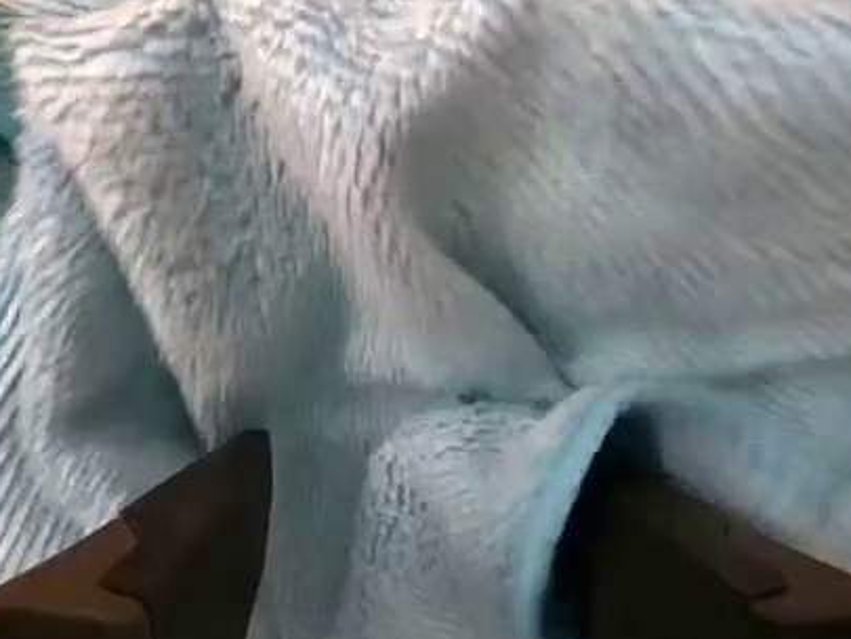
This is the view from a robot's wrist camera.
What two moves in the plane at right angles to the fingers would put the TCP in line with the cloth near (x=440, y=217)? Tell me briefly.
You'd go 0.002 m to the right and 0.041 m up.
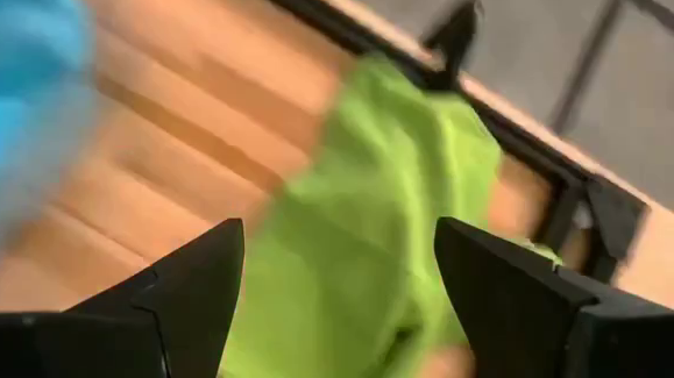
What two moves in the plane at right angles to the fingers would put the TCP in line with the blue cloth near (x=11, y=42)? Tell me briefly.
You'd go 0.201 m to the left and 0.047 m up.
